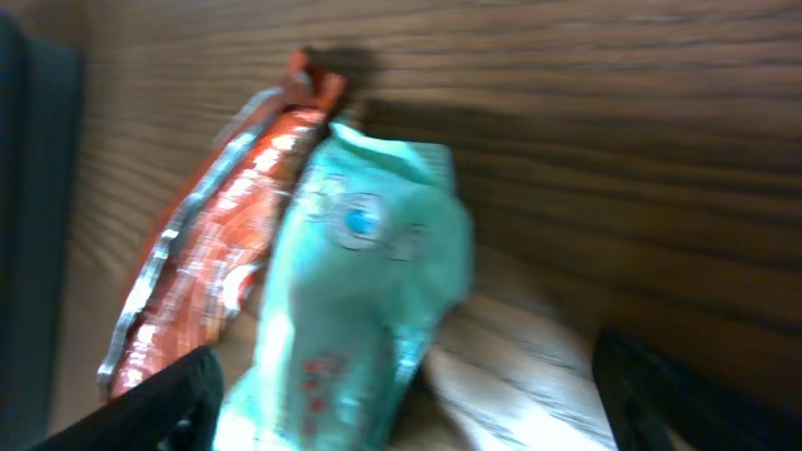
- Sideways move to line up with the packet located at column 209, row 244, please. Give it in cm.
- About 6.5cm to the left, I think.
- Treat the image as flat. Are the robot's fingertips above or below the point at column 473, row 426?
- In the image, the robot's fingertips are above the point at column 473, row 426.
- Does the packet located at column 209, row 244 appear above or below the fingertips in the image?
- The packet located at column 209, row 244 appears above the fingertips in the image.
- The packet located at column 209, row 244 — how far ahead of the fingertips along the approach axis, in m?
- About 0.052m, forward only.
